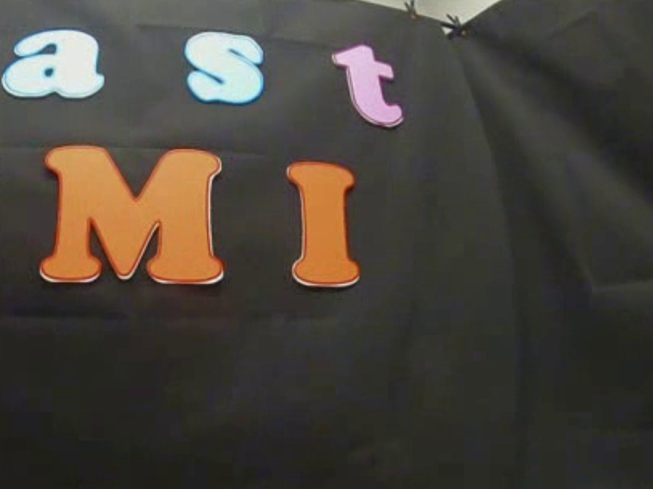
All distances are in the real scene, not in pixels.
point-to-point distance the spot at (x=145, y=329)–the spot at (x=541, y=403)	1.08 metres.
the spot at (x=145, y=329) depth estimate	1.03 metres.
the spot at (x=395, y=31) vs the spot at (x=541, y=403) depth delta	0.23 metres.
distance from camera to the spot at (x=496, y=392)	1.31 metres.
